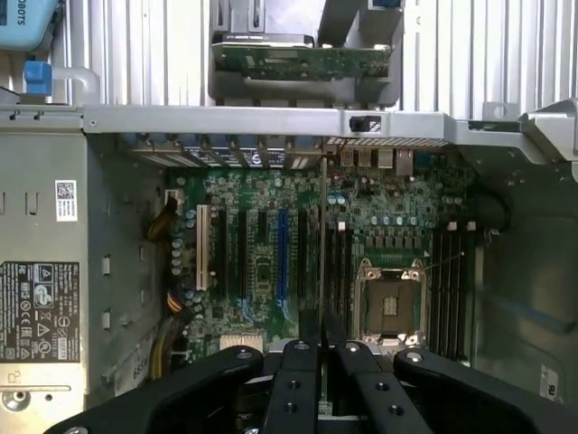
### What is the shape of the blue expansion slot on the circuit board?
The blue expansion slot is long, narrow and rectangular.

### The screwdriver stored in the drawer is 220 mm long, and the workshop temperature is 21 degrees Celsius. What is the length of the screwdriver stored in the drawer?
The screwdriver stored in the drawer is 220 mm long.

### What's the depth of the CPU socket at column 389, row 303 in this frame? Measure in cm. Reply in plain English.
I'd estimate 37.8 cm.

### I want to know how far the motherboard at column 262, row 272 is from the camera. Measure in cm. Reply in plain English.
About 37.4 cm.

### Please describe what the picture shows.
The picture shows a top-down view of an open computer case with a green circuit board inside, and black gripper fingers at the bottom edge.

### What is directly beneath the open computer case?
A ridged, silver-coloured surface

